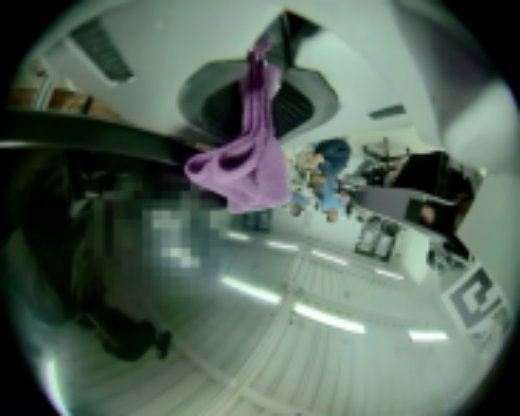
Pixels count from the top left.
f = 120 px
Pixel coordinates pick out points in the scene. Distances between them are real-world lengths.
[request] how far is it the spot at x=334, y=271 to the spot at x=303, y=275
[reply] 1.23 m
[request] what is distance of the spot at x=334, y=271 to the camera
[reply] 3.28 m
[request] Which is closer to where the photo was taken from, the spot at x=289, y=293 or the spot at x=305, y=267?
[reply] The spot at x=289, y=293
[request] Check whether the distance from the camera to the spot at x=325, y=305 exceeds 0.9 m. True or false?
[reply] True
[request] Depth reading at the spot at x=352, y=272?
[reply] 3.11 m
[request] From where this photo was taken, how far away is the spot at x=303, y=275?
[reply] 2.98 m
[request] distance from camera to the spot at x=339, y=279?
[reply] 2.85 m
